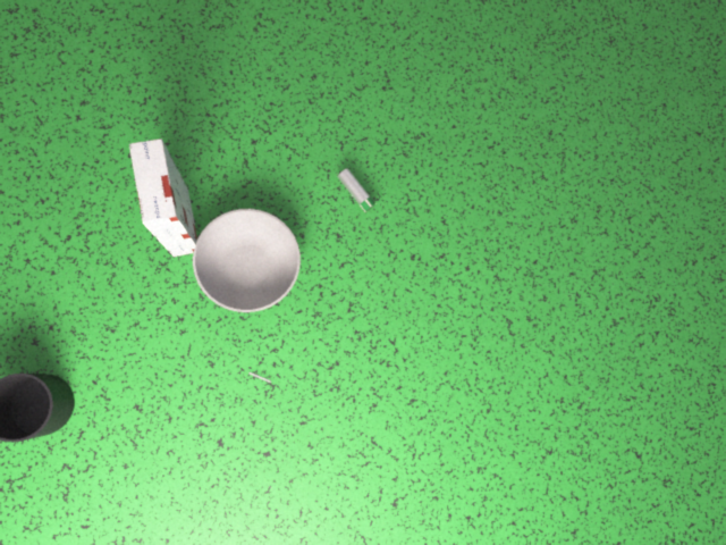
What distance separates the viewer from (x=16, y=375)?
0.699 meters

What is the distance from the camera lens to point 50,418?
0.698m

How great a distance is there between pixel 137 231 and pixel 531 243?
1.978 feet

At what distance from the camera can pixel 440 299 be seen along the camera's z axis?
34.12 inches

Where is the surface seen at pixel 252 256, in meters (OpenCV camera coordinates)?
(-0.164, -0.024, 0.836)

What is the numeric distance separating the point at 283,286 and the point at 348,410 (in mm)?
202

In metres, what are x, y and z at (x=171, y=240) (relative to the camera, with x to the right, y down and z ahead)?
(-0.250, -0.042, 0.741)

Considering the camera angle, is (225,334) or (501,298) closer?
(225,334)

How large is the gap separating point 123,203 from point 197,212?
10.8cm

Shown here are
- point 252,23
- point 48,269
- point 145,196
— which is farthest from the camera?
point 252,23

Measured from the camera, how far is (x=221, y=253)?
829mm

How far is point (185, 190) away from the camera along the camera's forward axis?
80.9cm

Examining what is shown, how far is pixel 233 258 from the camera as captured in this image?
0.832m

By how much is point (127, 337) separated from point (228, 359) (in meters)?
0.143

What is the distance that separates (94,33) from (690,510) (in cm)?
116.5

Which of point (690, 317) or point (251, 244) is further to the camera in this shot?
point (690, 317)

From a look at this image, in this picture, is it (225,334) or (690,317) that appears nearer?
(225,334)

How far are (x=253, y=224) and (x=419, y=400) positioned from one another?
1.165 ft

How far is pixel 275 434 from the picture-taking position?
0.799 m

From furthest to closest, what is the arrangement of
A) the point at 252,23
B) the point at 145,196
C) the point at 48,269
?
1. the point at 252,23
2. the point at 48,269
3. the point at 145,196

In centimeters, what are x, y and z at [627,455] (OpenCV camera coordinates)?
(40.3, 27.9, 86.1)

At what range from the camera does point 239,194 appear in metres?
0.855

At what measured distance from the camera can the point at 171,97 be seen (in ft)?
2.850
